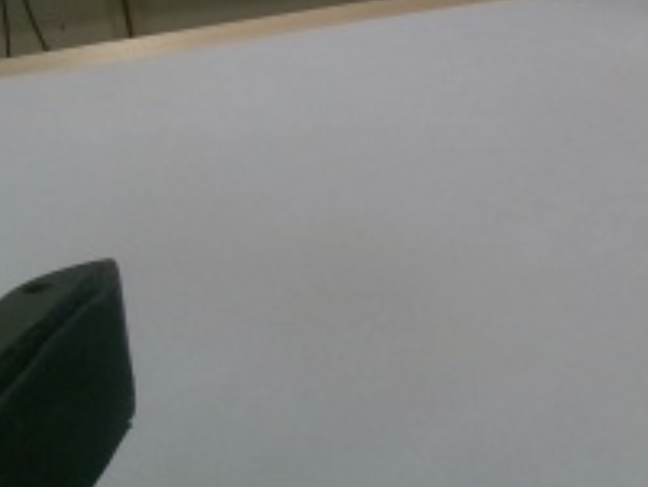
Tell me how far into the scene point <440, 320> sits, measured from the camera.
about 23 cm

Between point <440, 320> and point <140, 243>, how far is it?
about 12 cm

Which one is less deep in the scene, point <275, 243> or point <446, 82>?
point <275, 243>

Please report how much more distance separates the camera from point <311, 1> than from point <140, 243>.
about 143 cm

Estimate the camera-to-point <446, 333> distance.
about 22 cm

